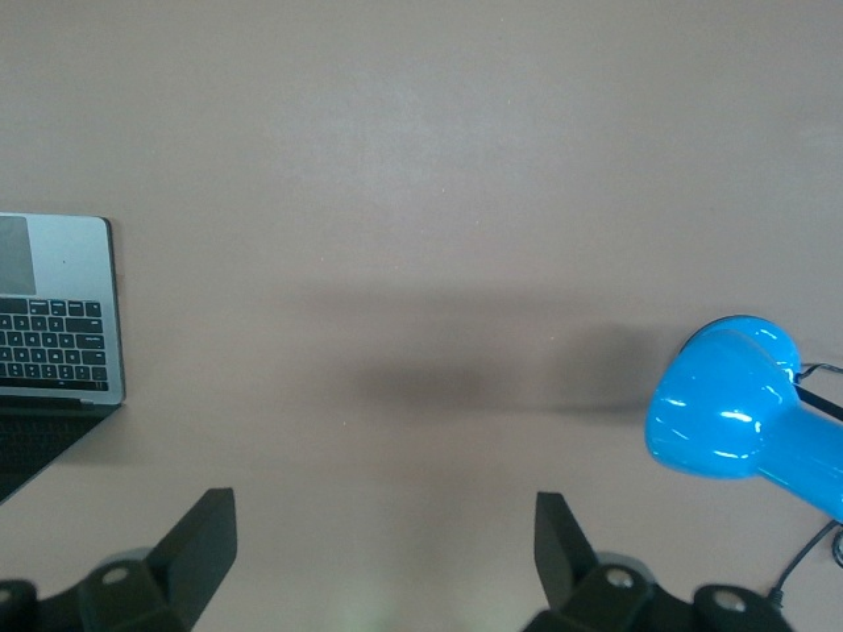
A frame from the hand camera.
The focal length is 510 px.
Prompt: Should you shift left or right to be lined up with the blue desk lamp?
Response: right

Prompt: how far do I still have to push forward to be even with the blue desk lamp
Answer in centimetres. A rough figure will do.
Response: 16

